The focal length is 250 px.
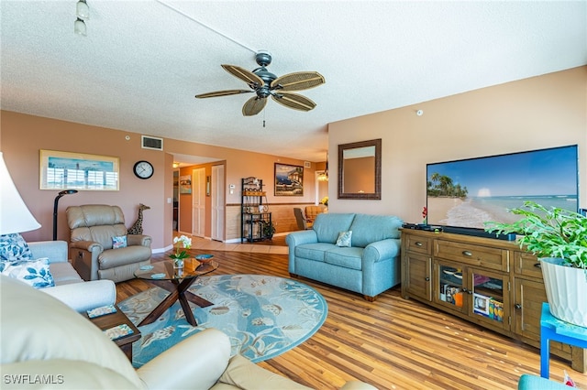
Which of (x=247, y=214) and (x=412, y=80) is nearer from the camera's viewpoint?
(x=412, y=80)

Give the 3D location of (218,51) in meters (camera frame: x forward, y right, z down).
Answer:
(2.27, -0.67, -1.29)

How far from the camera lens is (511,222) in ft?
8.45

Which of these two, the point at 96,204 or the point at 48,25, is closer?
the point at 48,25

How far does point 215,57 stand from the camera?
2.37 meters

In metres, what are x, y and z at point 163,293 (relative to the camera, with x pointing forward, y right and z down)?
(3.24, -1.66, 1.26)

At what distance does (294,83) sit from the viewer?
2.18 metres

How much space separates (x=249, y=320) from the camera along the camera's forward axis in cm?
253

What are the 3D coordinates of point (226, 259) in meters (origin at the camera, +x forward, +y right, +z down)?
(5.00, -1.33, 1.28)

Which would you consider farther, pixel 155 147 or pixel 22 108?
pixel 155 147

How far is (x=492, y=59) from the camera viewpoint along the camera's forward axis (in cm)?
239

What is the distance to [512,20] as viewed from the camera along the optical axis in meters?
1.85

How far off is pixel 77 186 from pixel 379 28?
5279mm

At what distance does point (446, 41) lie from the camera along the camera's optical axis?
2104mm

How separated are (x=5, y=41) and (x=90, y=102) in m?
1.43

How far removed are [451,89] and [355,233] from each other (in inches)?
87.1

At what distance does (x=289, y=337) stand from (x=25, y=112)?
16.9ft

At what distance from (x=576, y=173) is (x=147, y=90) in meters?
4.36

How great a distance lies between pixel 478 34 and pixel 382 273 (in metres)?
2.51

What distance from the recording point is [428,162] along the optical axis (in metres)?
3.46

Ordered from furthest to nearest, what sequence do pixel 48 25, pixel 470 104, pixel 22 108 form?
pixel 22 108, pixel 470 104, pixel 48 25

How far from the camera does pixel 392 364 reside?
1.88m

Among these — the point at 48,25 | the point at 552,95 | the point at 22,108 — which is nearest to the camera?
the point at 48,25
